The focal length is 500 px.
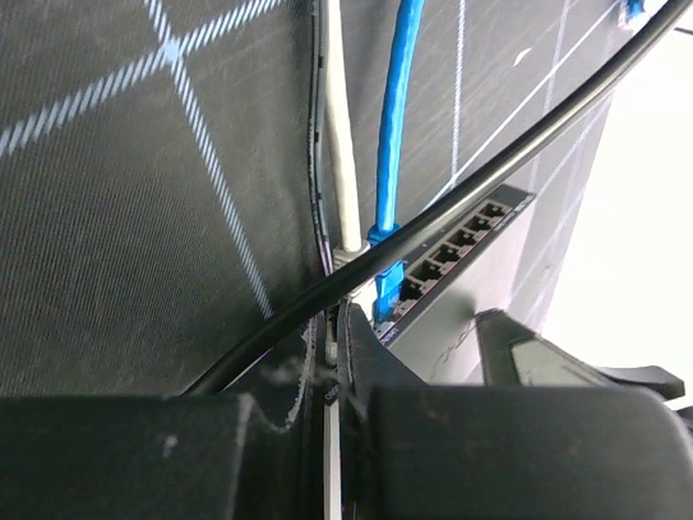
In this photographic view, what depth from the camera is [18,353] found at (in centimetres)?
8.8

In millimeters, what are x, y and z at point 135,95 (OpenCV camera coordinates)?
(-37, -29, 87)

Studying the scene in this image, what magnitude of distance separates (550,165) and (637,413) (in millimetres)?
349

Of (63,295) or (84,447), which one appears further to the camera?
(63,295)

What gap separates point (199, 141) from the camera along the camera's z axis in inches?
4.01

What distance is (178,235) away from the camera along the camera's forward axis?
0.107 m

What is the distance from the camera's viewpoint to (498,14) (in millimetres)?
189

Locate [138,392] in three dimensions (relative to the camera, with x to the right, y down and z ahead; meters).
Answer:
(-0.049, 0.031, 0.116)

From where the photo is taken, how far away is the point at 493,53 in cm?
19.9

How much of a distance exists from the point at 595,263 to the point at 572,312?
0.101 metres

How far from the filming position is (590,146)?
44.4 cm

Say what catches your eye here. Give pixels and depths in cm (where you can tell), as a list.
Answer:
- thin pale-grey cable (338, 136)
- matte-black box (469, 326): 23.2 cm
- pale translucent plug (364, 297)

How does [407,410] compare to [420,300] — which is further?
[420,300]

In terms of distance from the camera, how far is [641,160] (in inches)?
18.65

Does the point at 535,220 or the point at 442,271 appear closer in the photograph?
the point at 442,271

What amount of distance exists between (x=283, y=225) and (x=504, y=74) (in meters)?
0.139

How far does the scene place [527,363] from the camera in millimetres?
200
